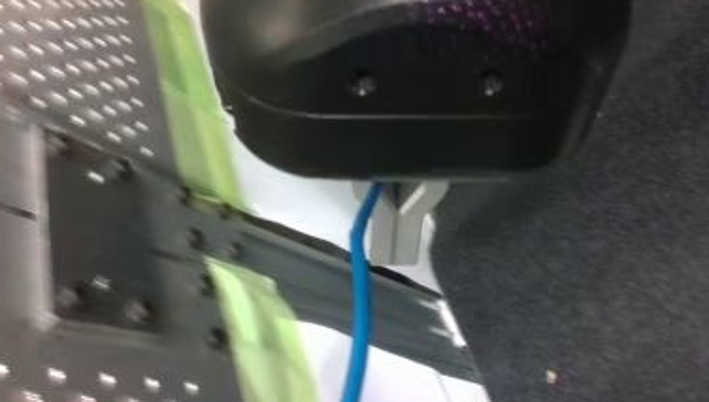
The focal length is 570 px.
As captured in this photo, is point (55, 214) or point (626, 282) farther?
point (626, 282)

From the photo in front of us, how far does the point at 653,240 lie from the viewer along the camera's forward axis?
1.660 feet

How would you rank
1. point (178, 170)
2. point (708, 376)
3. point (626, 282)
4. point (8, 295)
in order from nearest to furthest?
1. point (8, 295)
2. point (178, 170)
3. point (708, 376)
4. point (626, 282)

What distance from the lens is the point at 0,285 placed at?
205mm

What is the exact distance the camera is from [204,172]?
356mm

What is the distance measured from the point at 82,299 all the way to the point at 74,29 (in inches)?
7.42

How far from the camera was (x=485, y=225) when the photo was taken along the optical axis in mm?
612

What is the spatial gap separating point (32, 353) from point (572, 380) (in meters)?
0.455

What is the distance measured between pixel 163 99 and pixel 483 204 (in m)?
0.380

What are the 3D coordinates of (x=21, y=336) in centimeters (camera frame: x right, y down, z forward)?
(-11.6, 4.7, 19.9)

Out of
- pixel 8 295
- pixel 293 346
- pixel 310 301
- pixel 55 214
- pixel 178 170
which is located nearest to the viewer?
pixel 8 295

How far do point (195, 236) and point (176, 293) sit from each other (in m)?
0.042

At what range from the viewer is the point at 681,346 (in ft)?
1.564

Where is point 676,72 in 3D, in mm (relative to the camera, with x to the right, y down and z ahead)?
(304, -121, 549)

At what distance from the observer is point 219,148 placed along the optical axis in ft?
1.275

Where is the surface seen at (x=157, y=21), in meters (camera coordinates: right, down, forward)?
(-0.146, -0.132, 0.429)

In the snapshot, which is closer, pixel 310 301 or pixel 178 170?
pixel 178 170

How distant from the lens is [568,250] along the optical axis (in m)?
0.545

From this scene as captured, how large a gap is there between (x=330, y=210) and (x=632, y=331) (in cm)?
28.3

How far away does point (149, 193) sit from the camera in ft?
0.980

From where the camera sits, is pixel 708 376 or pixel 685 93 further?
pixel 685 93

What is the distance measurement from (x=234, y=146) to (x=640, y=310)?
371 millimetres

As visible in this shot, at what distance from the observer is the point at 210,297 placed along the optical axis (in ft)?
0.947
